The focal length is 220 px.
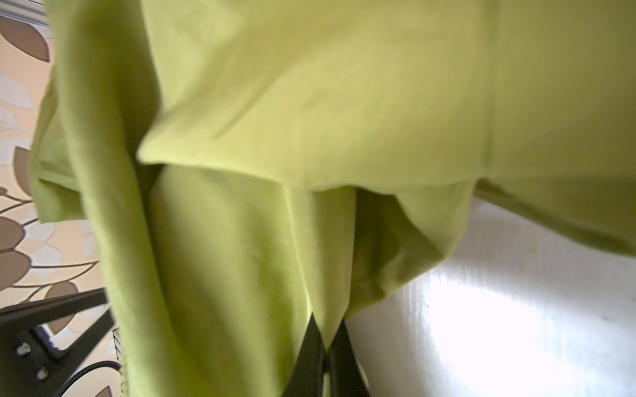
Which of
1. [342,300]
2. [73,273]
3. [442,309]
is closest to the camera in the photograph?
[342,300]

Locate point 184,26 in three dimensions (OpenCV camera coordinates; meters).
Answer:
(-0.046, -0.051, 0.072)

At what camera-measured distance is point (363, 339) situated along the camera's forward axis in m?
0.145

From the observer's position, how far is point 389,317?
0.436 ft

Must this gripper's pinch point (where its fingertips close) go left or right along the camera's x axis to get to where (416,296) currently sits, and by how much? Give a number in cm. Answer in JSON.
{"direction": "right", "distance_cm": 5.1}

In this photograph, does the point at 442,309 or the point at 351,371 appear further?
the point at 442,309

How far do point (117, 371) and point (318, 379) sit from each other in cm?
91.4

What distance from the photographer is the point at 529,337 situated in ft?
0.317

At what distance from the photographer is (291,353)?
0.385 feet

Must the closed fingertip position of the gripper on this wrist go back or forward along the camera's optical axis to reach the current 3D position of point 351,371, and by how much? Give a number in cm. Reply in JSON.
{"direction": "back", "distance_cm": 3.3}

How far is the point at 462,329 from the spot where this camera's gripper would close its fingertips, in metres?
0.072

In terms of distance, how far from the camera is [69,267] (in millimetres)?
541

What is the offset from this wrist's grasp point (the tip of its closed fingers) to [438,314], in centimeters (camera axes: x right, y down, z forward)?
(6.0, 0.9, 2.3)

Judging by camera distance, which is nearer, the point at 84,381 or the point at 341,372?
the point at 341,372

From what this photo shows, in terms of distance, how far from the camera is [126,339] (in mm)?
90

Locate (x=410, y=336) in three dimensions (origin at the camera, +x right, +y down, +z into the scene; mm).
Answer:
(48, 77, 127)

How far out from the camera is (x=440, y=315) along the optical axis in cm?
11.7

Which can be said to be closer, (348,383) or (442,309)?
(348,383)

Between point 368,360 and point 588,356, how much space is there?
4.08 inches

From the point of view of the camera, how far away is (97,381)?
1.945 ft

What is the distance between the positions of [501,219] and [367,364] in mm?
117

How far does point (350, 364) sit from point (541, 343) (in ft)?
0.298

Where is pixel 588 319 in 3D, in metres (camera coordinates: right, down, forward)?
(0.101, 0.046, 0.086)

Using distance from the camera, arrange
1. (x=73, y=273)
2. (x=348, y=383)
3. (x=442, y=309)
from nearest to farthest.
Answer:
(x=348, y=383), (x=442, y=309), (x=73, y=273)

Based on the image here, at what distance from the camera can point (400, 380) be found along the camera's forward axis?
13.4cm

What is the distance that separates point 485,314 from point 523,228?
0.139ft

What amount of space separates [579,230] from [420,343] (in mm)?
88
